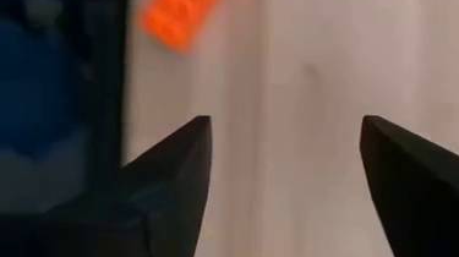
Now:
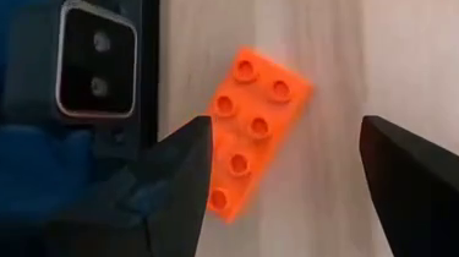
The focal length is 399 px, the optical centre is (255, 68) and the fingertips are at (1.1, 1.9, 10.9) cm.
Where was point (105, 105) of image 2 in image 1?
out of view
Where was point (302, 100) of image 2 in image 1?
out of view
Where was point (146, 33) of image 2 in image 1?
out of view
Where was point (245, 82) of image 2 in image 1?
out of view
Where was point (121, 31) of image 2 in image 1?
out of view
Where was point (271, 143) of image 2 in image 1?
[204, 1]
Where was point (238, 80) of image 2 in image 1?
out of view
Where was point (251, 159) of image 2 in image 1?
[190, 8]
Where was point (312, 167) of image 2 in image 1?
[231, 23]
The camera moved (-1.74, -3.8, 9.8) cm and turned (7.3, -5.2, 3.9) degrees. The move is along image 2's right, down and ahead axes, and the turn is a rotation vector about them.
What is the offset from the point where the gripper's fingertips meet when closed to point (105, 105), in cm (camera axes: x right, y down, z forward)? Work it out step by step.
In image 1: out of view, so can't triangulate
Depth: about 16.2 cm
Right of the camera = (x - centre x) * depth / focal length = (105 - 255) * 16.2 / 399 = -6.1 cm
Down from the camera = (y - centre y) * depth / focal length = (105 - 68) * 16.2 / 399 = 1.5 cm
From the fingertips = (right, down, depth) - fingertips = (-6.1, 1.5, 16.2) - (1.1, 1.9, 10.9) = (-7.2, -0.4, 5.3) cm
Between the fingers? no
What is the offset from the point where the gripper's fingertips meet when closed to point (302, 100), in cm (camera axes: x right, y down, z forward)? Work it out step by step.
In image 1: out of view, so can't triangulate
Depth: about 16.3 cm
Right of the camera = (x - centre x) * depth / focal length = (302 - 255) * 16.3 / 399 = 1.9 cm
Down from the camera = (y - centre y) * depth / focal length = (100 - 68) * 16.3 / 399 = 1.3 cm
From the fingertips = (right, down, depth) - fingertips = (1.9, 1.3, 16.3) - (1.1, 1.9, 10.9) = (0.8, -0.6, 5.4) cm
Between the fingers? no
